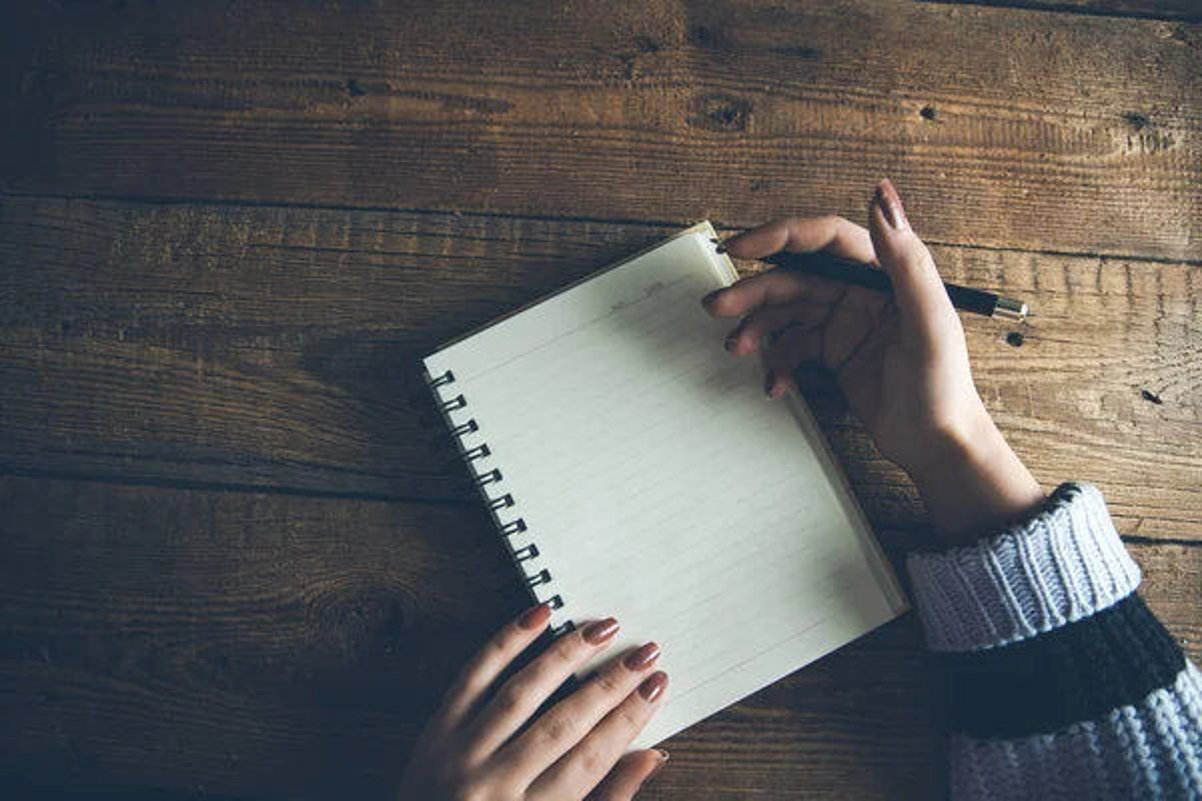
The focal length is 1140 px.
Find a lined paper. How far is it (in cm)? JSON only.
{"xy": [668, 483], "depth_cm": 53.4}
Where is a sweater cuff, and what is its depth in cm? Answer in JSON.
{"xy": [1024, 577], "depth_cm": 48.7}
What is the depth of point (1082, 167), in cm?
57.0
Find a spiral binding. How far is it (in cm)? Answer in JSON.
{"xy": [499, 499], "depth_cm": 53.2}
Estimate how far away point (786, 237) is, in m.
0.520
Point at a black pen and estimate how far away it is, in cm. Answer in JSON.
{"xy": [884, 281], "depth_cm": 50.7}
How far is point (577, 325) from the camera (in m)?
0.540
